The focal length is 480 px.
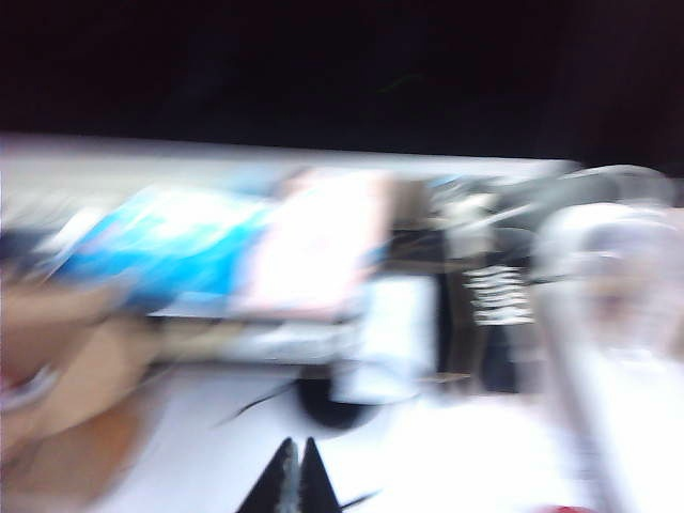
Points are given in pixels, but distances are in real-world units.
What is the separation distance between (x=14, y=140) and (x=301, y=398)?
0.41 meters

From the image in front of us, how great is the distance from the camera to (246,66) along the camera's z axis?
42.7cm

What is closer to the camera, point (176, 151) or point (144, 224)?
point (176, 151)

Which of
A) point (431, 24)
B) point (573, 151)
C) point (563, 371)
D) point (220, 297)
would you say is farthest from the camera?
point (563, 371)

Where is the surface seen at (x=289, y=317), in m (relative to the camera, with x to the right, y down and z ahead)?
(-0.061, 0.065, 0.503)

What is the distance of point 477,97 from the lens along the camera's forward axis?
17.07 inches

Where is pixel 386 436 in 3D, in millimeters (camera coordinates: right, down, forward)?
(40, 190, 510)

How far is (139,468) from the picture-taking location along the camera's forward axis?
1.586 feet

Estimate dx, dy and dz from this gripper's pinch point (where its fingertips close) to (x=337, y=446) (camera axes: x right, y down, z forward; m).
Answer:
(-0.002, 0.160, 0.406)

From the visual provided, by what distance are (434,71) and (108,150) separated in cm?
33.2

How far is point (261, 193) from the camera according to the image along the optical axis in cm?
60.1

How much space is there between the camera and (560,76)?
432 millimetres

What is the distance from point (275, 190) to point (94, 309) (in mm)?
245

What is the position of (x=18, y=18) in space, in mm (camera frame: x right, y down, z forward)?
(-287, -206, 420)

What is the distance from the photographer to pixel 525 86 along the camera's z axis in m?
0.43

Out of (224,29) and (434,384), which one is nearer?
(224,29)

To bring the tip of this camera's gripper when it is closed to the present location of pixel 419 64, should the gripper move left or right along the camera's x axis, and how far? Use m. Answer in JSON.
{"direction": "right", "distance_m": 0.070}

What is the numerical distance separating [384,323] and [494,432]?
164 mm

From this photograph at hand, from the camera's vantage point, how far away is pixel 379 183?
0.58 metres

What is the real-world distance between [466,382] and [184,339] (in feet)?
1.08

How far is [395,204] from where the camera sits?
64.6 centimetres

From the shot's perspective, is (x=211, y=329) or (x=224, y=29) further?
(x=211, y=329)

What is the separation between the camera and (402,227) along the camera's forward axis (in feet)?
2.07

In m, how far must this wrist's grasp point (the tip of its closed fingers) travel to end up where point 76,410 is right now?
0.35

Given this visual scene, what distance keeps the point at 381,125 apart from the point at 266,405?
0.33m

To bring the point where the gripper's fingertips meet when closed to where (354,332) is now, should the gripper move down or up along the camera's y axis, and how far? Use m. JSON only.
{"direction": "down", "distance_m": 0.045}

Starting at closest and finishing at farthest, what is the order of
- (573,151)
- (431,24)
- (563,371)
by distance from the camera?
(431,24), (573,151), (563,371)
